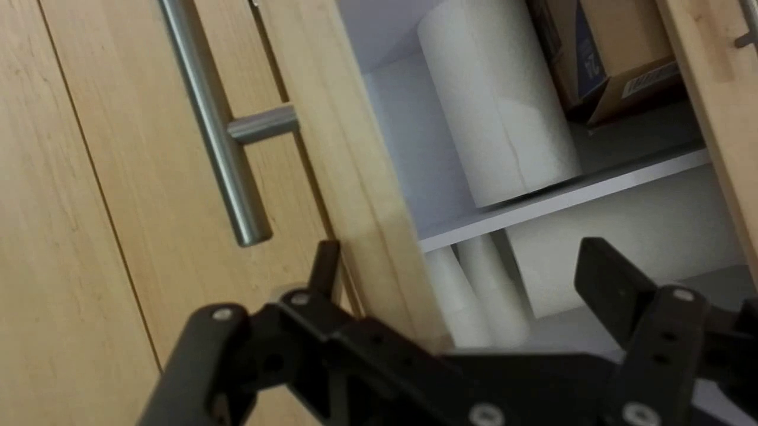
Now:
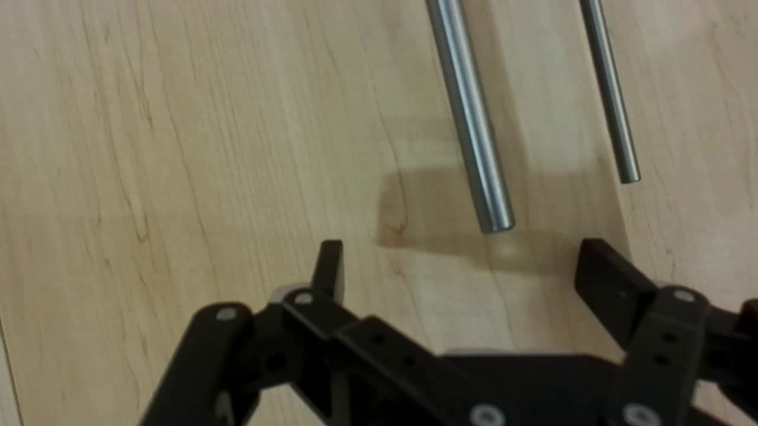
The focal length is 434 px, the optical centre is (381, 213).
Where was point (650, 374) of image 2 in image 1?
on the gripper
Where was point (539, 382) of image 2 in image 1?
on the gripper
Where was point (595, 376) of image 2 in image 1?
on the gripper
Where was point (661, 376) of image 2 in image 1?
on the gripper
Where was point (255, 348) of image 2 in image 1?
on the gripper
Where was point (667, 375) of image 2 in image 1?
on the gripper
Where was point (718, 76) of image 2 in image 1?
out of view
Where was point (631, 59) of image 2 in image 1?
out of view
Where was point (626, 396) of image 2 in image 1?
on the gripper
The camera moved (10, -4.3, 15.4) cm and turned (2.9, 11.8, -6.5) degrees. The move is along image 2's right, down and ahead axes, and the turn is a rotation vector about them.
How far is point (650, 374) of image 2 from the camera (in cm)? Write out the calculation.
In image 1: it moves with the camera, so can't triangulate
Estimated depth ≈ 8.0 cm
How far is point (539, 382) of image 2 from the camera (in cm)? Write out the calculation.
In image 1: it moves with the camera, so can't triangulate
Estimated depth ≈ 8.8 cm
